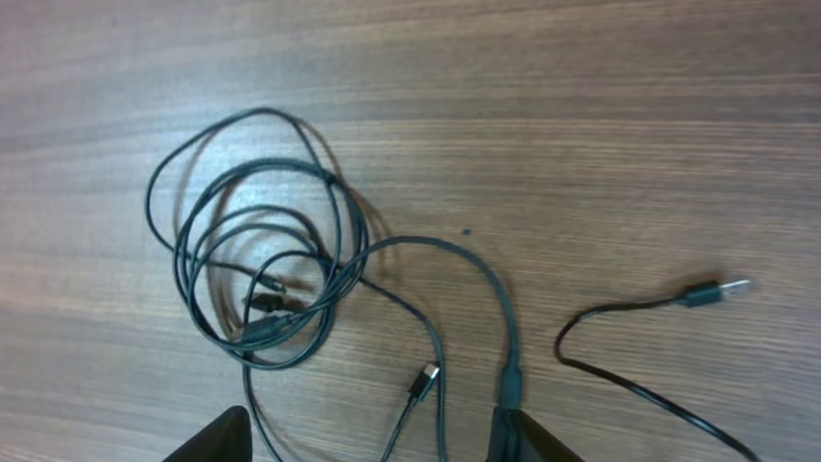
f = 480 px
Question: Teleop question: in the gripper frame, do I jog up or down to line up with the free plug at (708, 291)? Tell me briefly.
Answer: Go down.

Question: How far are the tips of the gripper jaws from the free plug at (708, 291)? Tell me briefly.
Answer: Distance is 23.2 cm.

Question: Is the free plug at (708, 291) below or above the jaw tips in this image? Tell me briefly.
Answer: The free plug at (708, 291) appears above the jaw tips in the image.

